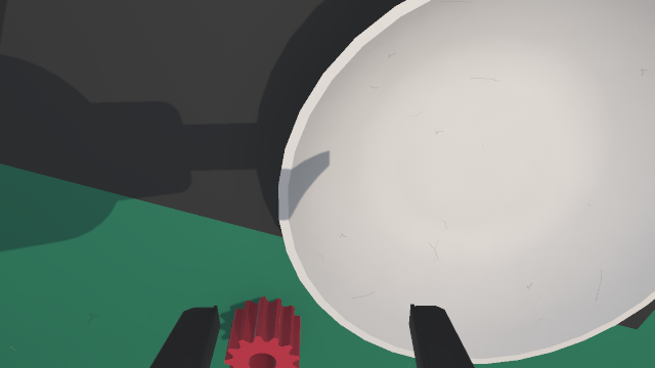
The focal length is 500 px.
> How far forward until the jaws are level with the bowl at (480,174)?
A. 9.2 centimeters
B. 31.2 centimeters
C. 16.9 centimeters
A
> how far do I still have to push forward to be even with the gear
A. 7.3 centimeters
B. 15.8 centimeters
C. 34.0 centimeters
A
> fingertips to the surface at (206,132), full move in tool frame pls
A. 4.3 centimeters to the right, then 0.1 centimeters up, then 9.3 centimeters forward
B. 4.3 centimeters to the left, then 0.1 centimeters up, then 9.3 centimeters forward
B
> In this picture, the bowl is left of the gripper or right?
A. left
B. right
B
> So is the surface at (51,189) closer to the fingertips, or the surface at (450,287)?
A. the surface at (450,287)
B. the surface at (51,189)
A
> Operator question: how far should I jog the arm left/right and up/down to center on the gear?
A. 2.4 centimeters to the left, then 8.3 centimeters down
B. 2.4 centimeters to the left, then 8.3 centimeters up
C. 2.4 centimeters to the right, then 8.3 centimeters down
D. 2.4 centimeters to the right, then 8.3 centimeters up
A
